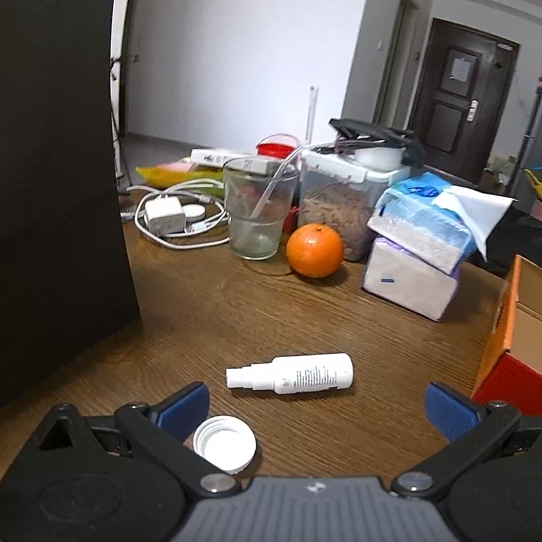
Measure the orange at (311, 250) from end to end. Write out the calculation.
Real span ≈ 6.2 cm
Endpoints: (286, 250), (342, 250)
Apparent span = 342 − 286 = 56 px
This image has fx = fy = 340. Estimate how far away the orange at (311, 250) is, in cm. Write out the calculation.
Depth = focal length × real span / apparent span = 340 × 6.2 / 56 = 37.6 cm
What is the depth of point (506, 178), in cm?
312.3
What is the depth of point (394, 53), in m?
2.833
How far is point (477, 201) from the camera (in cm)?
33.8
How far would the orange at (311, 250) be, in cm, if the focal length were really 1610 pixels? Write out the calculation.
Depth = focal length × real span / apparent span = 1610 × 6.2 / 56 = 178.2 cm
